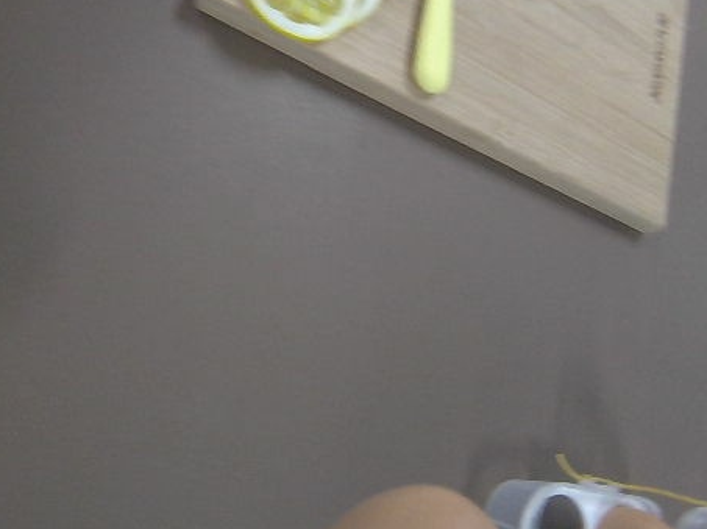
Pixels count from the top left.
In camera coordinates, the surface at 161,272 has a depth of 306 mm.
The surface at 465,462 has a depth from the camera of 368 mm.
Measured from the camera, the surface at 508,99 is 387 mm away.
